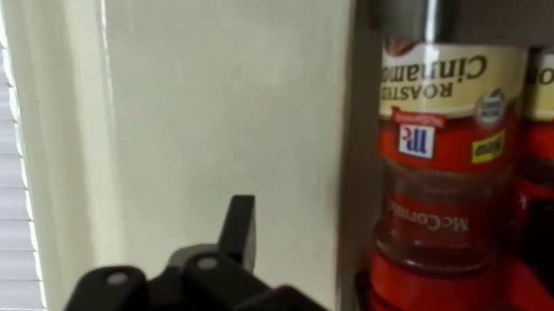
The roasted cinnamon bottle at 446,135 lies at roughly 14.6 cm from the camera.
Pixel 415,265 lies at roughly 16.6 cm from the camera.
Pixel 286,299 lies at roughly 9.5 cm from the camera.
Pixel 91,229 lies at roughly 35.0 cm from the camera.
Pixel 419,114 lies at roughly 14.8 cm from the camera.
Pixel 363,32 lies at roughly 17.4 cm from the camera.
